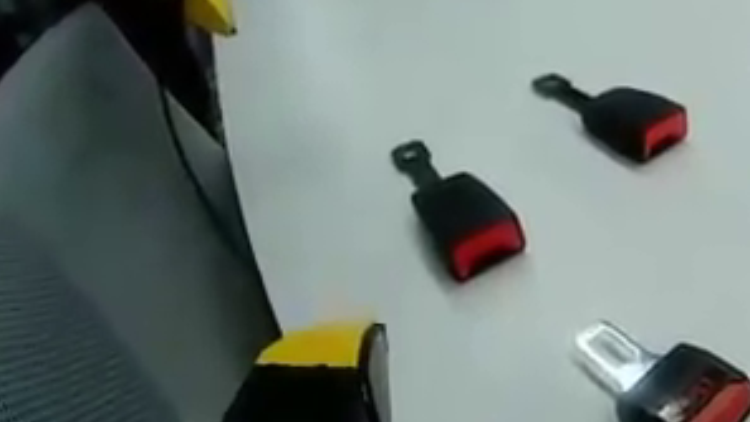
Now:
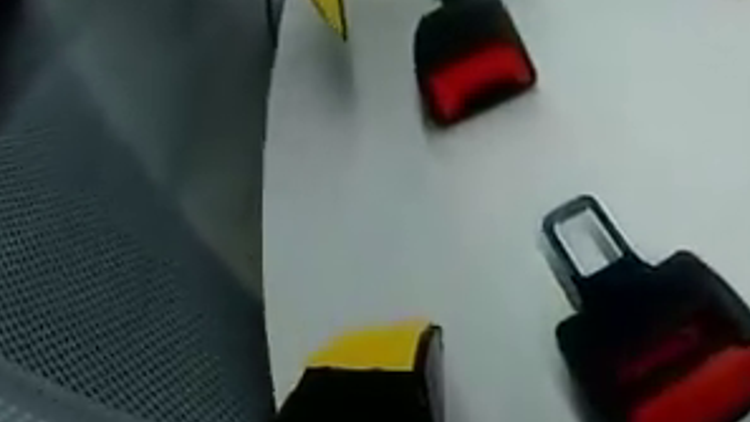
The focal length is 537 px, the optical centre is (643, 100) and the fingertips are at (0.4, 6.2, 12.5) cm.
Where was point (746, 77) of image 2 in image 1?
[673, 235]
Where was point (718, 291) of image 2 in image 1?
[709, 360]
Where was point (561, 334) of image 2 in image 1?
[618, 409]
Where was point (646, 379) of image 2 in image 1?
[683, 414]
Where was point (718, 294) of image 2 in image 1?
[710, 361]
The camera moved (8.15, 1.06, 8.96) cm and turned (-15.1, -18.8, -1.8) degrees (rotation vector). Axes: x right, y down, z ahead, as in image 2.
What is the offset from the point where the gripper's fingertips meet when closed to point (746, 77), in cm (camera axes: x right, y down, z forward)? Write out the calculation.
In image 1: (673, 235)
Lens distortion: small
Without the rotation = (673, 235) rotated by (15.1, 18.8, 1.8) degrees = (855, 98)
Disparity in x = 855 - 746 = 109 px
Pixels from centre = 855 - 643 = 212 px
Depth = (focal length · move right - pixels from centre · move ahead) / disparity = (537 · 8.15 - 212 · 8.96) / 109 = (4376.55 - 1899.52) / 109 = 2477.03 / 109 = 22.7 cm
Right of the camera = (x - centre x) · depth / focal length = (746 - 643) · 22.7 / 537 = 4.4 cm
Down from the camera = (y - centre y) · depth / focal length = (77 - 100) · 22.7 / 537 = -1.0 cm
From the fingertips = (right, down, depth) - fingertips = (4.4, -1.0, 22.7) - (0.4, 6.2, 12.5) = (4.0, -7.2, 10.2) cm
Is that point where the fingertips would close? no
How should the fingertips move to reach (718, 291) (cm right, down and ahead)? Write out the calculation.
In image 1: (709, 360)
Lens distortion: large, but it has little effect on this depth
Without the rotation = (709, 360) rotated by (15.1, 18.8, 1.8) degrees = (882, 221)
Disparity in x = 882 - 718 = 164 px
Pixels from centre = 882 - 643 = 239 px
Depth = (focal length · move right - pixels from centre · move ahead) / disparity = (537 · 8.15 - 239 · 8.96) / 164 = (4376.55 - 2141.44) / 164 = 2235.11 / 164 = 13.6 cm
Right of the camera ≈ 2.0 cm
Down from the camera ≈ 5.1 cm
From the fingertips = (right, down, depth) - fingertips = (2.0, 5.1, 13.6) - (0.4, 6.2, 12.5) = (1.6, -1.1, 1.1) cm
Is that point where the fingertips would close? maybe
